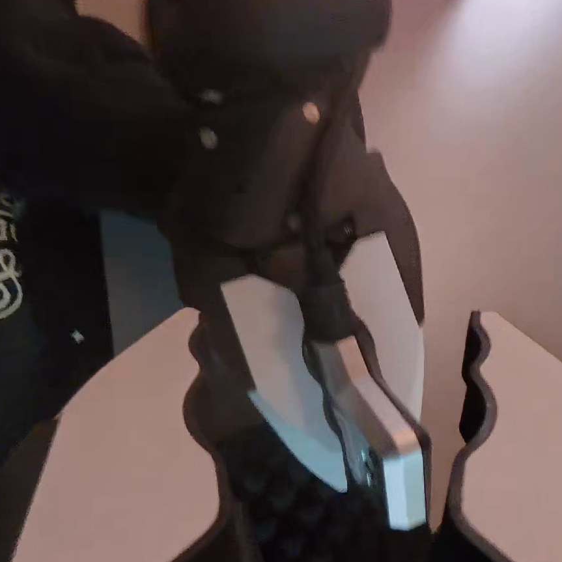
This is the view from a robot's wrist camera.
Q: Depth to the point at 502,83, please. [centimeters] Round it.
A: ~43 cm
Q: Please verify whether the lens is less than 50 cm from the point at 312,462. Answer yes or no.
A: Yes
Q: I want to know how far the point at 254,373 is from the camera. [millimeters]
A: ~194 mm
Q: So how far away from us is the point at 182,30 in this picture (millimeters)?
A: ~169 mm
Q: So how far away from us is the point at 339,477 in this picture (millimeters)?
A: ~199 mm
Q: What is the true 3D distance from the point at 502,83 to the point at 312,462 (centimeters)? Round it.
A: ~37 cm
